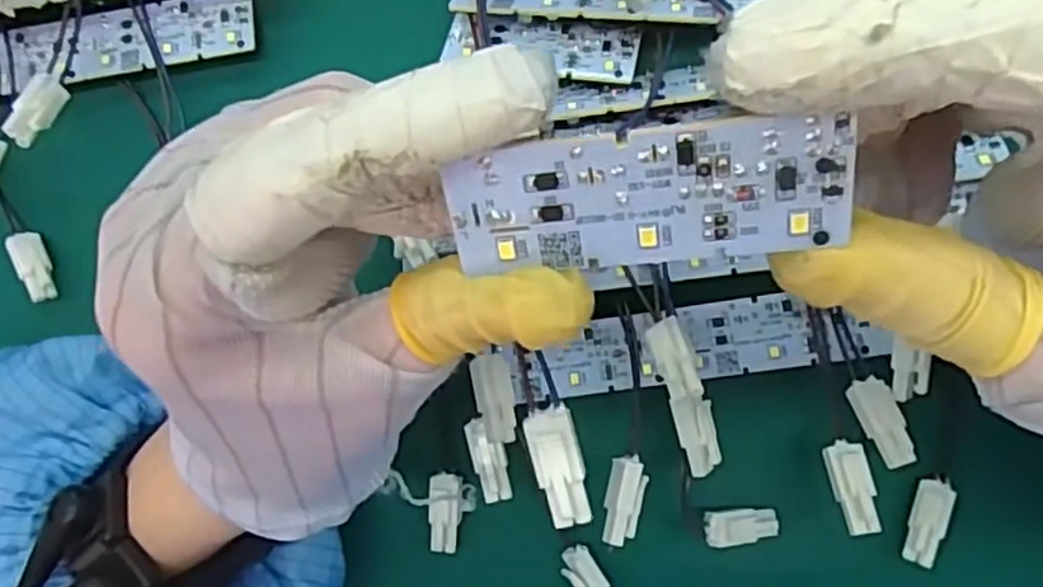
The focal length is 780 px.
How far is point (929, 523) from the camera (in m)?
0.246
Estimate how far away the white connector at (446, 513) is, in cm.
27.0
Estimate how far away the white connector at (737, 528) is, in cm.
25.3
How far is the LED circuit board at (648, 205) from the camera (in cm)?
12.6
